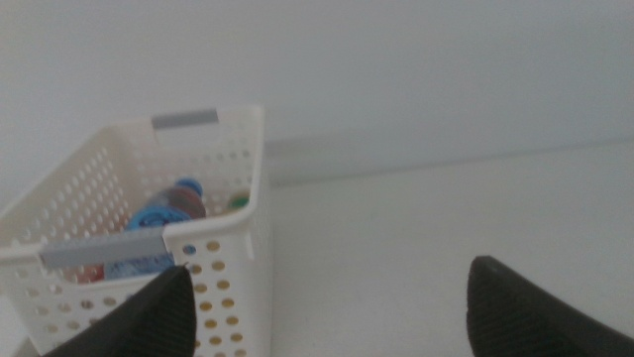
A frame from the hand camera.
Quick check: fingertips to the dustbin located at <233, 283>, along the approach axis, how far?

150 millimetres

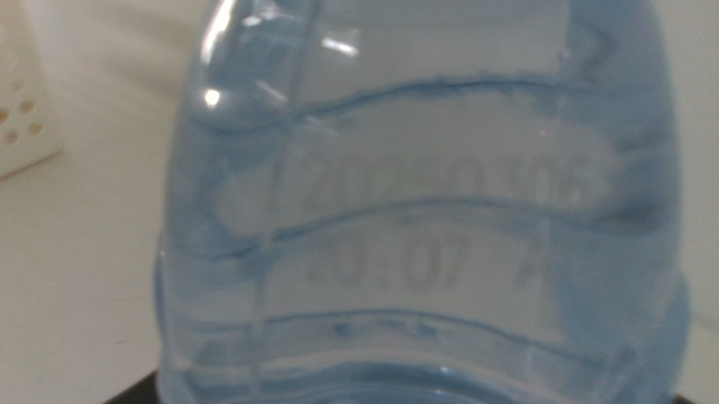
Quick check: fingertips to the dustbin located at <20, 112>, along the approach axis, how far?

223 millimetres

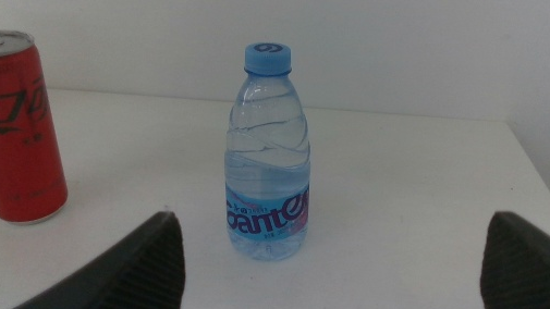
Quick check: fingertips to the can, along the approach axis, how far?

241 millimetres

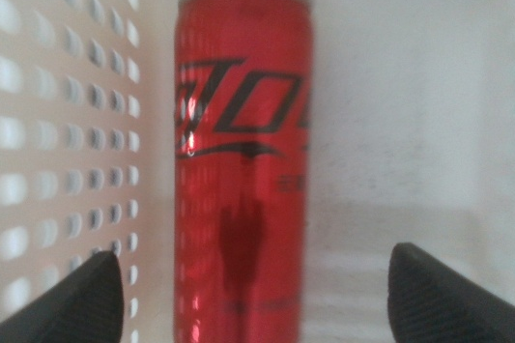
Quick check: fingertips to the slim red can located at <244, 160>, along the approach axis, how far?

41 millimetres

